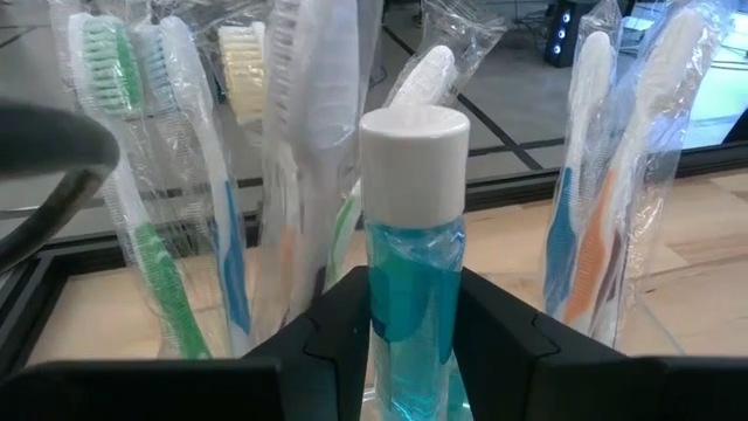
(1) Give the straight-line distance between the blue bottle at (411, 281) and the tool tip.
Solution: Approximately 32 mm
